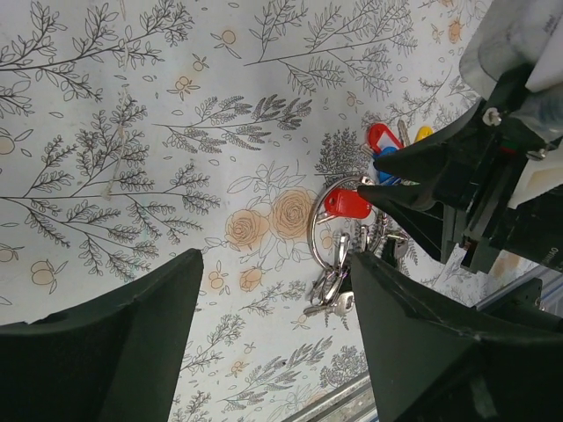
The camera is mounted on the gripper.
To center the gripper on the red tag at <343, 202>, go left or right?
Right
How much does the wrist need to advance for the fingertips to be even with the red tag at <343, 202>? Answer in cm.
10.3 centimetres
